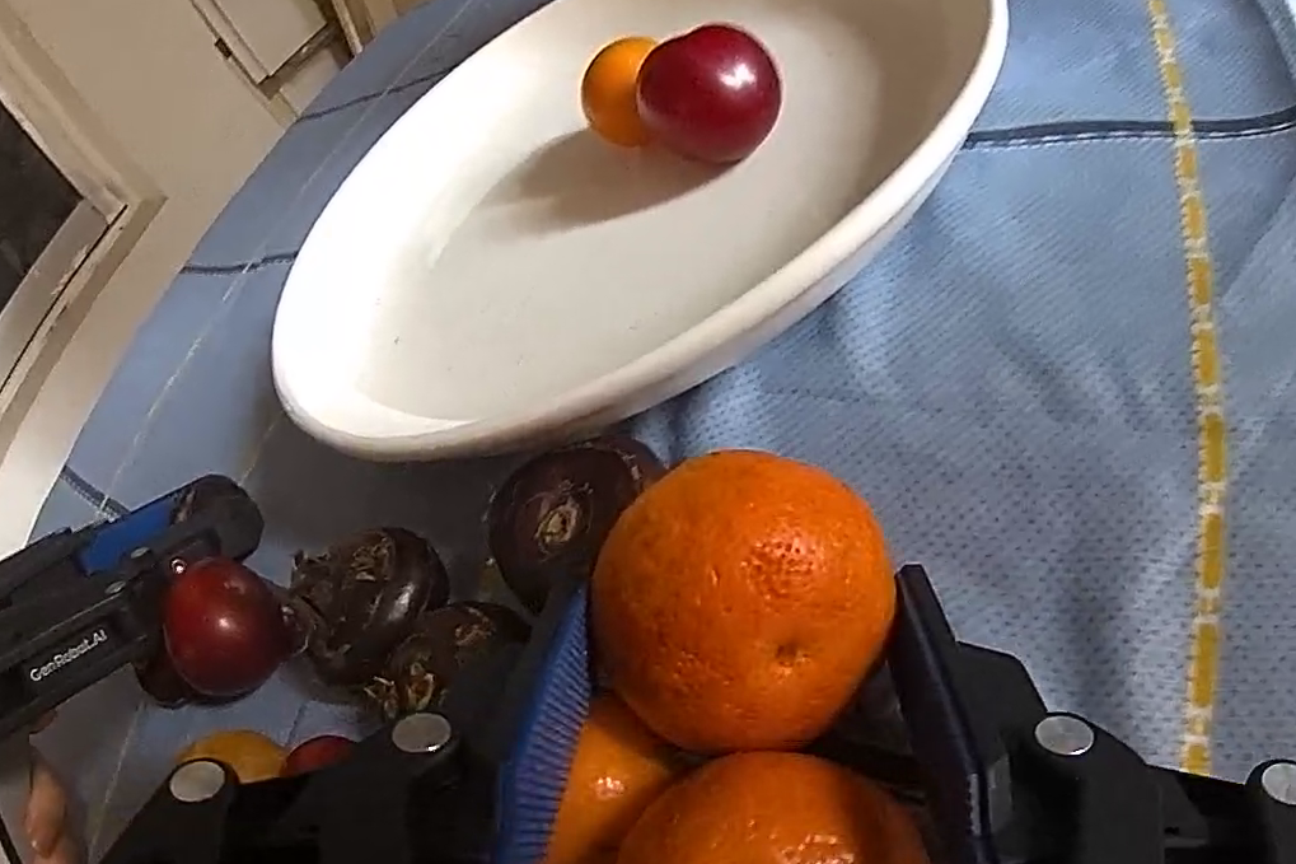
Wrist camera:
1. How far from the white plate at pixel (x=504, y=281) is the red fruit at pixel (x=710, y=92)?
approximately 9.0 cm
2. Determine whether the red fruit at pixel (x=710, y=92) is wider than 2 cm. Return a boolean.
true
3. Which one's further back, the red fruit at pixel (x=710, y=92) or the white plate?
the white plate
